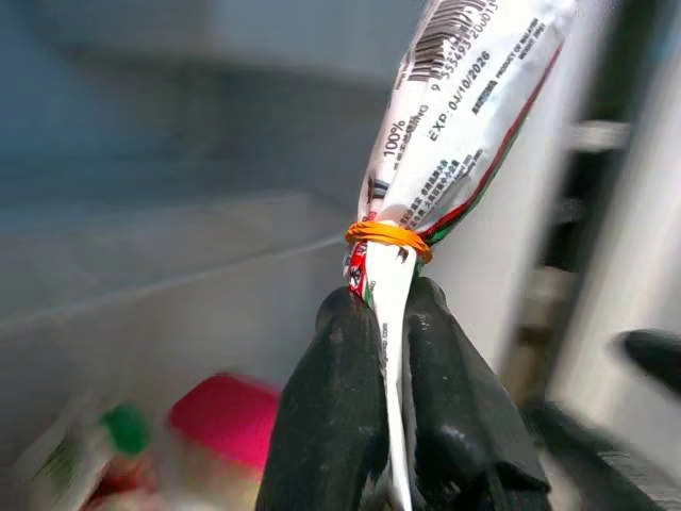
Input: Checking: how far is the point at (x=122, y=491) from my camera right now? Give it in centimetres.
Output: ~22.9 centimetres
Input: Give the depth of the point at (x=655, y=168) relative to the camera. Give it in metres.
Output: ~0.242 metres
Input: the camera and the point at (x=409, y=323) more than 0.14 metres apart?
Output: no
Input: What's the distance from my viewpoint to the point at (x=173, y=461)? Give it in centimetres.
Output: ~28.5 centimetres
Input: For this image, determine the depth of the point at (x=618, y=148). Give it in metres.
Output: ~0.258 metres
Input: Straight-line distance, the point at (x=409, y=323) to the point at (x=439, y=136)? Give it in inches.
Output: ~1.5 inches
